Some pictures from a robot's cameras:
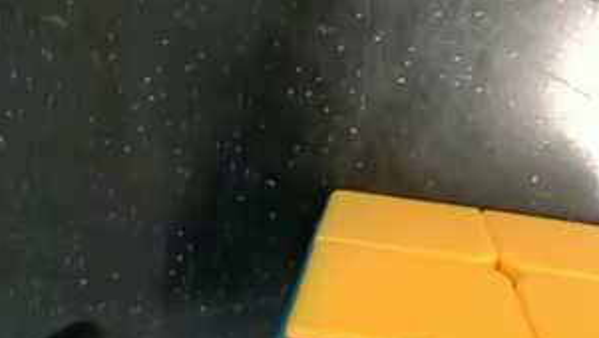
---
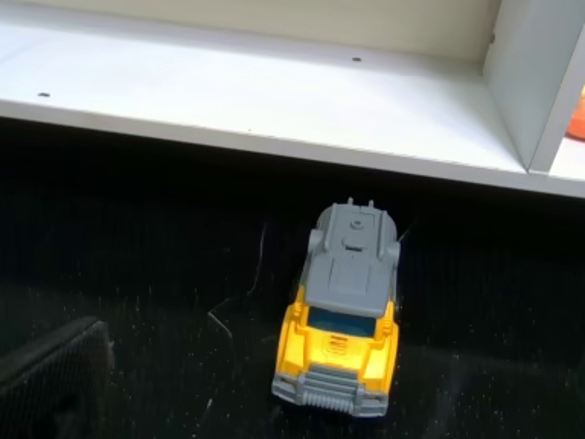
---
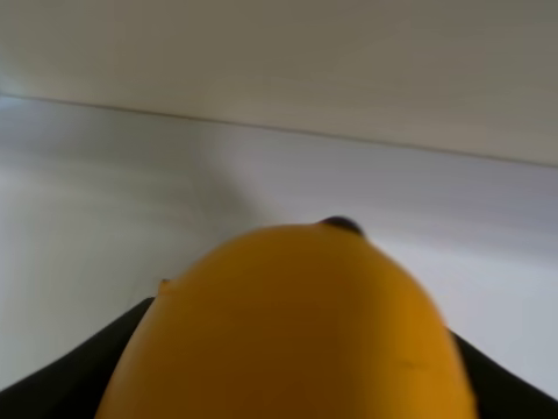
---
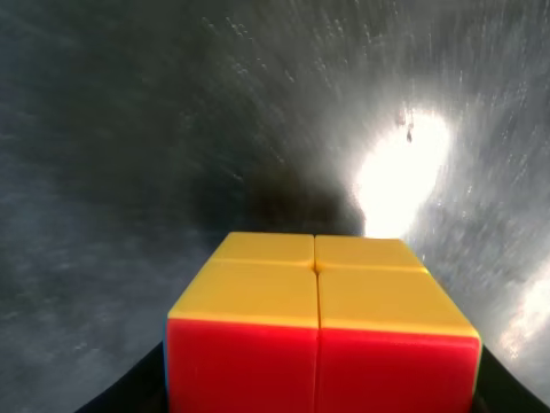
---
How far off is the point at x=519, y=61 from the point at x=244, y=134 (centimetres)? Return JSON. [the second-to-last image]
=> {"value_cm": 13.2}
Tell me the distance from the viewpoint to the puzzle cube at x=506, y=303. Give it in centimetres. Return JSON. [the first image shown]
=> {"value_cm": 7.6}
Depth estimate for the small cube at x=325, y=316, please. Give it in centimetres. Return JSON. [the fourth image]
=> {"value_cm": 6.6}
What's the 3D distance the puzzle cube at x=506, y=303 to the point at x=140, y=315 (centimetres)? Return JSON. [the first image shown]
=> {"value_cm": 7.1}
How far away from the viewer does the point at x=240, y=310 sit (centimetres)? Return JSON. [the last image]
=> {"value_cm": 6.8}
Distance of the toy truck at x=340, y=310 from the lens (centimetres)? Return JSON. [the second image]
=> {"value_cm": 23.6}
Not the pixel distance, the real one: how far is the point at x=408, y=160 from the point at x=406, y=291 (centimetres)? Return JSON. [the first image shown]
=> {"value_cm": 3.5}
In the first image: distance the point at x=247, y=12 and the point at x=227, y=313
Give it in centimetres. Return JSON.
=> {"value_cm": 5.3}
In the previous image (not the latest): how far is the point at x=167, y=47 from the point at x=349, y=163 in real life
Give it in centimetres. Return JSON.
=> {"value_cm": 11.1}
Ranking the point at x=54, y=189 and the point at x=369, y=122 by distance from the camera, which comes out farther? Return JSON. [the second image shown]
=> {"value": "point at x=54, y=189"}
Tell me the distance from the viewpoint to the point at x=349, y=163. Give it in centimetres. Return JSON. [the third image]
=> {"value_cm": 20.5}
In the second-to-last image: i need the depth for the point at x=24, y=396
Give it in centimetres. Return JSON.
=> {"value_cm": 6.2}
